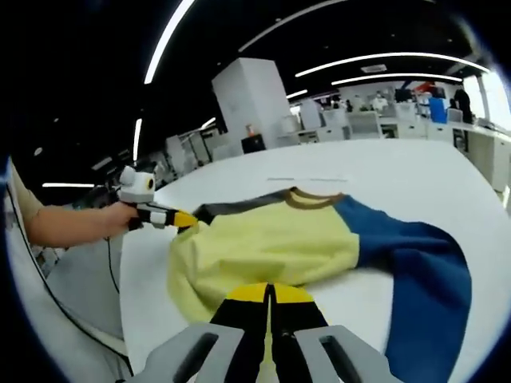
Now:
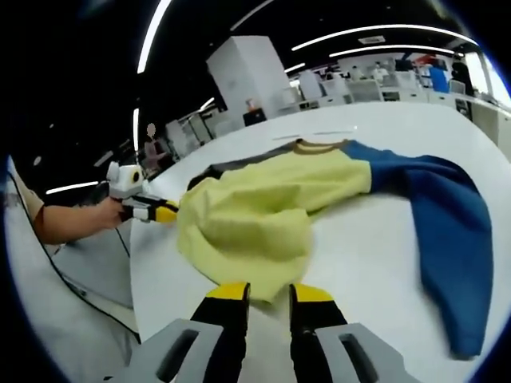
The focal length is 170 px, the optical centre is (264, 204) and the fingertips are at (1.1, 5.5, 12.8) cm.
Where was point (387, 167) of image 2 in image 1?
[376, 244]
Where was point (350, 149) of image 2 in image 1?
[344, 207]
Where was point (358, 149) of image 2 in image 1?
[352, 208]
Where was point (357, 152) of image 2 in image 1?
[350, 212]
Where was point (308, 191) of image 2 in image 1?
[294, 267]
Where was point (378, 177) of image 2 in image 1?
[365, 253]
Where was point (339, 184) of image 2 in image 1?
[326, 260]
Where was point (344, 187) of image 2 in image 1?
[330, 264]
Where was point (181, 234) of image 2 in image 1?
[170, 278]
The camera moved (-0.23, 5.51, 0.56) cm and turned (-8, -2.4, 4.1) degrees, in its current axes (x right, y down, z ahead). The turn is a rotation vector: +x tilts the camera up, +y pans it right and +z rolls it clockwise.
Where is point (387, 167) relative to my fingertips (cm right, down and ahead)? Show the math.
Match in image 1: (376, 244)
Lens distortion: too large to triangulate
Depth ≈ 15.0 cm
Right of the camera ≈ 13.8 cm
Down from the camera ≈ -4.1 cm
From the fingertips = (right, down, depth) - fingertips = (13.8, -4.1, 15.0) - (1.1, 5.5, 12.8) = (12.7, -9.6, 2.2) cm
Would the fingertips close on that exact spot? no
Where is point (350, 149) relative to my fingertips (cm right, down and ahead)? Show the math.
Match in image 1: (344, 207)
Lens distortion: too large to triangulate
Depth ≈ 26.2 cm
Right of the camera ≈ 15.4 cm
Down from the camera ≈ -9.7 cm
From the fingertips = (right, down, depth) - fingertips = (15.4, -9.7, 26.2) - (1.1, 5.5, 12.8) = (14.3, -15.2, 13.4) cm
Would the fingertips close on that exact spot? no
